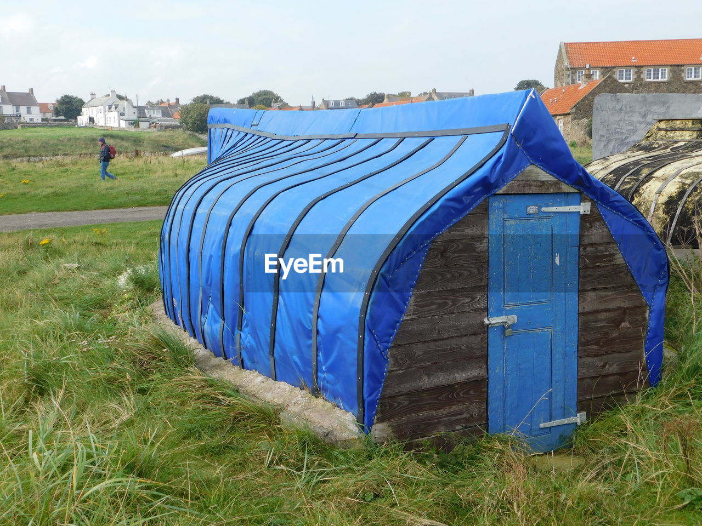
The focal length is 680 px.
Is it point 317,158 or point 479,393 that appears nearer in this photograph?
point 479,393

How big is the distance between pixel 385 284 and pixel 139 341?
10.2 feet

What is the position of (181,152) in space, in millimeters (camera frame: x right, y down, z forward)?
(-9569, -6261, 38500)

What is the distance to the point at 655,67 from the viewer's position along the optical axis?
6006 centimetres

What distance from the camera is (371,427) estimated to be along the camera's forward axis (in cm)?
463

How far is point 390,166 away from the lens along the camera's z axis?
5855mm

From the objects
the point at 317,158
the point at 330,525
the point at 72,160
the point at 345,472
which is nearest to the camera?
the point at 330,525

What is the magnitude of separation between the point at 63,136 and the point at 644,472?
64.0 m

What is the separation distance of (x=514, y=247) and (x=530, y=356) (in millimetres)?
854

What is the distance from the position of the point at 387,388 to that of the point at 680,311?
3.79 meters

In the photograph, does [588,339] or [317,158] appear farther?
[317,158]

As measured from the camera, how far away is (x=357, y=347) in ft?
14.8

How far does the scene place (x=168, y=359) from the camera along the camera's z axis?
636 cm

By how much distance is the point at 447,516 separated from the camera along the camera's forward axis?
405cm

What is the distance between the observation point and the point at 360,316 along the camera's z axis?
14.7 feet

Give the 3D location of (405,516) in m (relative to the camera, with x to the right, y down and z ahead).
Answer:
(0.31, 1.44, 3.87)

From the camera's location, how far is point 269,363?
580cm

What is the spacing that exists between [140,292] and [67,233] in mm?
6188

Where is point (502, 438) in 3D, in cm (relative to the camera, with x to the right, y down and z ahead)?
(112, 130, 505)

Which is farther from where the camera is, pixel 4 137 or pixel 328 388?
pixel 4 137

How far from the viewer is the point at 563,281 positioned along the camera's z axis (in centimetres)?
522

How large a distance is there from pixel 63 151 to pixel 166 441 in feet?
159

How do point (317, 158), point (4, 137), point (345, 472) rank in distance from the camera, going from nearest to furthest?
point (345, 472), point (317, 158), point (4, 137)
